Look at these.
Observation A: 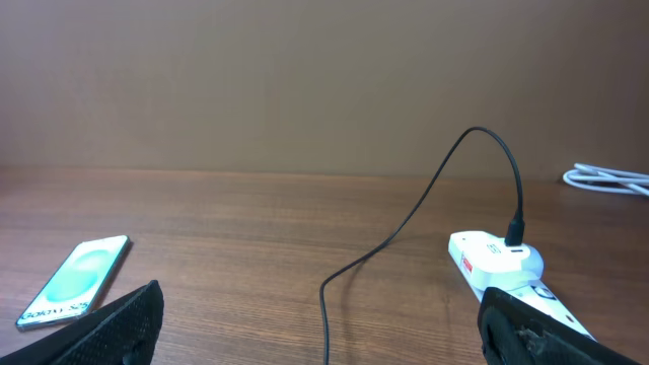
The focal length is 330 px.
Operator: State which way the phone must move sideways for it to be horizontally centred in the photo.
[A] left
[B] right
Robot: [B]
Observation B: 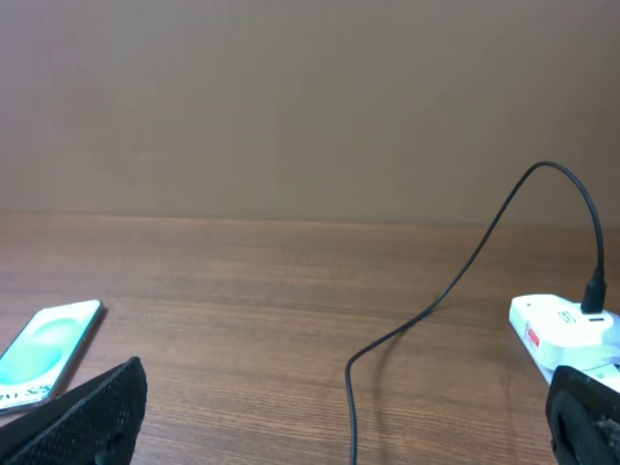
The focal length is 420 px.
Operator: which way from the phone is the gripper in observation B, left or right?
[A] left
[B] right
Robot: [B]
